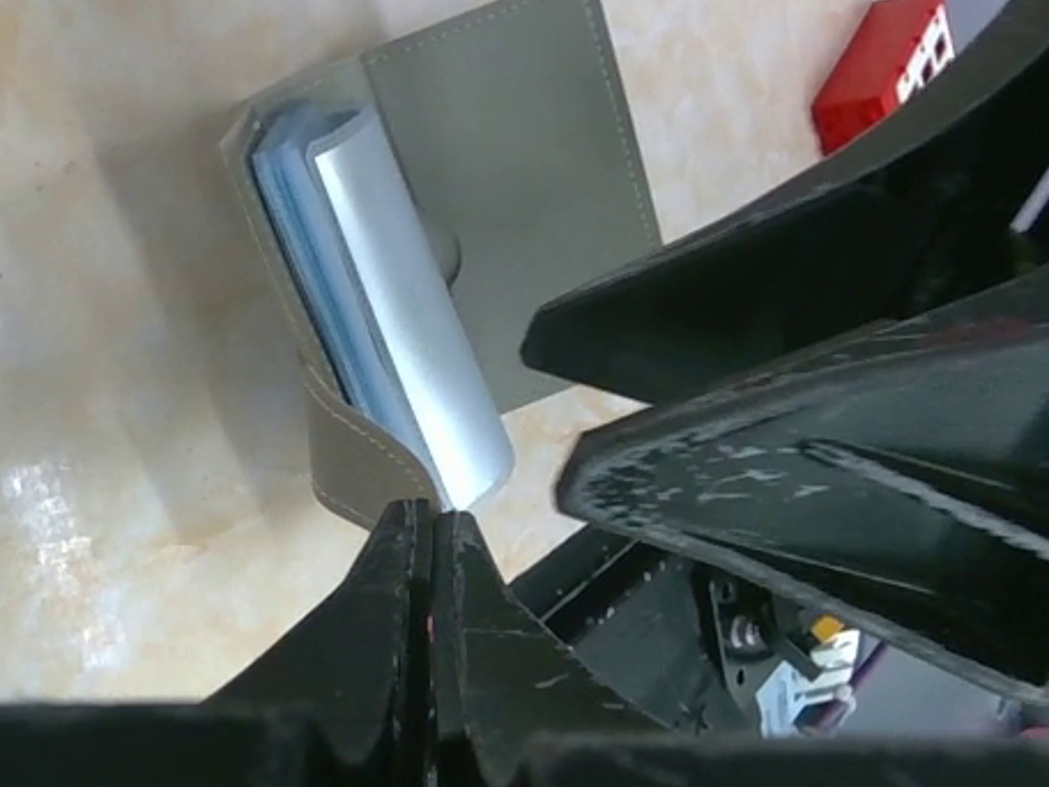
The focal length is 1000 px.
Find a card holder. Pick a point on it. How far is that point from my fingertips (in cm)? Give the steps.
Where the fingertips would meet: at (428, 537), depth ≈ 14.9 cm
Card holder: at (488, 90), depth ≈ 23.9 cm
Forward = object depth − fingertip depth = 23.9 − 14.9 = 9.0 cm
Right of the fingertips ≈ 1.5 cm
Down from the fingertips ≈ -9.6 cm
Straight-line distance = √(forward² + right² + down²) = √(9.0² + 1.5² + (-9.6)²) = 13.2 cm
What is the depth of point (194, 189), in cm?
22.7
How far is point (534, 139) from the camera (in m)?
0.246
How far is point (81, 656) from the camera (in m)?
0.213
